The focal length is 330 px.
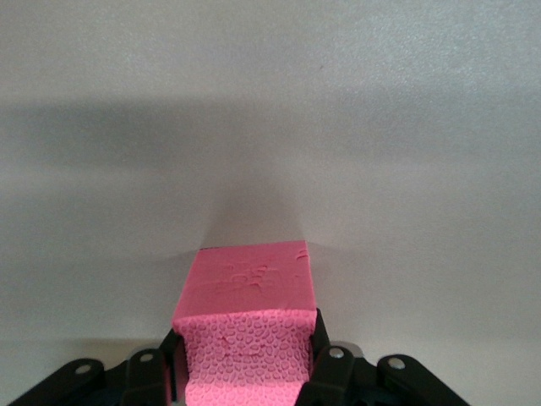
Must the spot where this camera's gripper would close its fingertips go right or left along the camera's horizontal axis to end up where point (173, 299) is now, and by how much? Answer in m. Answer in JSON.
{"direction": "left", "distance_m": 0.047}

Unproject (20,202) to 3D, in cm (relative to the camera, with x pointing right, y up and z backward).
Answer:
(-13.5, 0.1, -17.4)

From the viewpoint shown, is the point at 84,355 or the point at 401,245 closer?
the point at 401,245

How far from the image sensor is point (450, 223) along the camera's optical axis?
0.566 feet

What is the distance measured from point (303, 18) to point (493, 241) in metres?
0.151

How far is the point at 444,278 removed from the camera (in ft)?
0.603

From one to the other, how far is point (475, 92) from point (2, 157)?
234 millimetres

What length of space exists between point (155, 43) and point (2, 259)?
0.150 metres

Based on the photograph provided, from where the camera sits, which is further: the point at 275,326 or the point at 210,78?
the point at 210,78

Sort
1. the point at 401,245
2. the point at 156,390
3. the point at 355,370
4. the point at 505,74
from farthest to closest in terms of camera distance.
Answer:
the point at 401,245
the point at 505,74
the point at 355,370
the point at 156,390

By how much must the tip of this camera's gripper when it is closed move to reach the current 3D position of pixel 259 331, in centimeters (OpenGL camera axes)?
(0.6, 1.1, 3.9)

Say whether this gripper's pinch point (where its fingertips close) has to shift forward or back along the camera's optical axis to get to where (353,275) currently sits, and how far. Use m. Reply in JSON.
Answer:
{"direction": "forward", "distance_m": 0.020}

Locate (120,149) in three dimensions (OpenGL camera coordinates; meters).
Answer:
(-0.076, 0.028, -0.163)

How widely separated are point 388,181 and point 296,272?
0.066 meters

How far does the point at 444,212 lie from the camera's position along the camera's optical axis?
0.559 feet

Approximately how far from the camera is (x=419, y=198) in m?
0.168

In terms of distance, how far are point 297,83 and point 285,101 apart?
0.033ft

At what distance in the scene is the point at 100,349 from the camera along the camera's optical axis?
0.206 meters

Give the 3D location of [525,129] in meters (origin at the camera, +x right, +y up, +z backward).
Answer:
(0.121, 0.036, -0.156)

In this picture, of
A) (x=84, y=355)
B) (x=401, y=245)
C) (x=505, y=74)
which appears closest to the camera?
(x=505, y=74)

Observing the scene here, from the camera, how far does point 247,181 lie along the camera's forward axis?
0.167 m

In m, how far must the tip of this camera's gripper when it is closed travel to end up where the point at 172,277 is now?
0.055

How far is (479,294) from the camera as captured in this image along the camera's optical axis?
7.35 inches

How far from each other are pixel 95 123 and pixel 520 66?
200 millimetres

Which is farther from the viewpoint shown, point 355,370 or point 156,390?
point 355,370

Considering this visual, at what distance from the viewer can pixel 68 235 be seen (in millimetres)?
179

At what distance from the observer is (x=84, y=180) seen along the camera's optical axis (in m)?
0.169
